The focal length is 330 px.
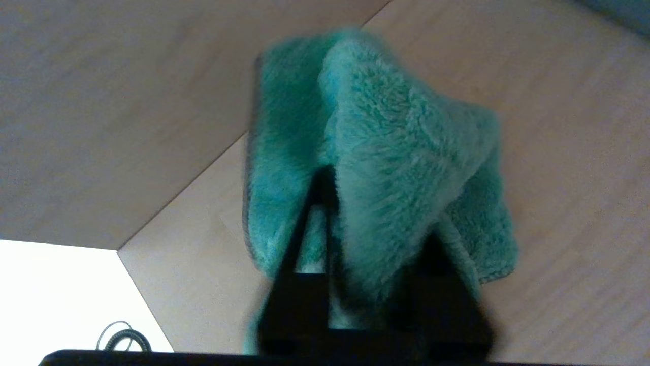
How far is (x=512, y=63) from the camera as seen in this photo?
199mm

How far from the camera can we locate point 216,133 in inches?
8.32

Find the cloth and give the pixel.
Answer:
[396,137]

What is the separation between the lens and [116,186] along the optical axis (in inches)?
7.35

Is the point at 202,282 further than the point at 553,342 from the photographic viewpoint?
Yes

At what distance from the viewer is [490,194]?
0.497 ft

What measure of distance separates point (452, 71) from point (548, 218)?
0.10 m

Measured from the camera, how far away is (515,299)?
6.61 inches

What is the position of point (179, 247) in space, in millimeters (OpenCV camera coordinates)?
(-96, 39, 216)

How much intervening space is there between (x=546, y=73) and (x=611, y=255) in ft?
0.35

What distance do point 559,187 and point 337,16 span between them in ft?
0.54

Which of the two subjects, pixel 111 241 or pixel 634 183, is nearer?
pixel 634 183

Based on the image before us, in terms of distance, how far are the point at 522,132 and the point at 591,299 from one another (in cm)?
9.2

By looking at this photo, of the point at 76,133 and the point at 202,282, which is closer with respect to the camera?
the point at 76,133

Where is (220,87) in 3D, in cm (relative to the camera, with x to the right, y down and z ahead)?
(-6.0, -5.6, 18.7)

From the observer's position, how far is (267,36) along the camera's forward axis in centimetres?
18.3

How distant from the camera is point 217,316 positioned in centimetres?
20.0

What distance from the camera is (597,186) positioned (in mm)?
173
